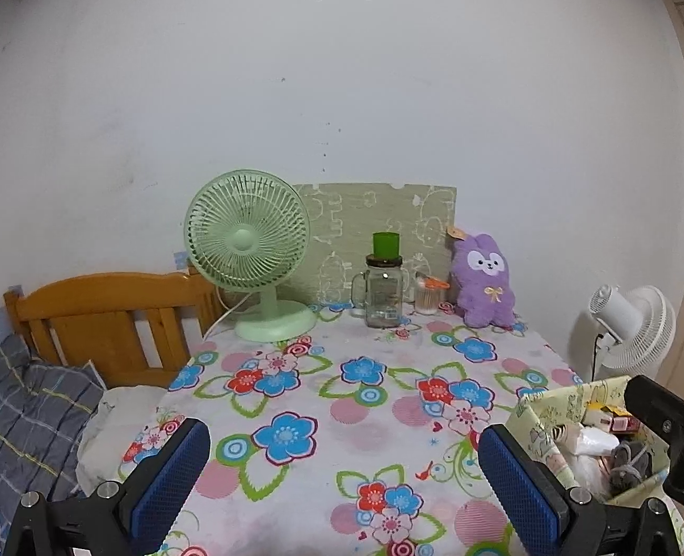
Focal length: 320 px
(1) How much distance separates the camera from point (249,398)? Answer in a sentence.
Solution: The z-distance from the camera to point (249,398) is 442 millimetres.
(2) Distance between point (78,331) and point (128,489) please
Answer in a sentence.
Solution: Taking depth into account, point (78,331) and point (128,489) are 1054 millimetres apart.
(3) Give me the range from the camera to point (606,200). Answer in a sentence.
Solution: In this image, the depth of point (606,200) is roughly 692 millimetres.
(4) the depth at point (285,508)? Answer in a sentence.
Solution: The estimated depth of point (285,508) from the camera is 263 millimetres.
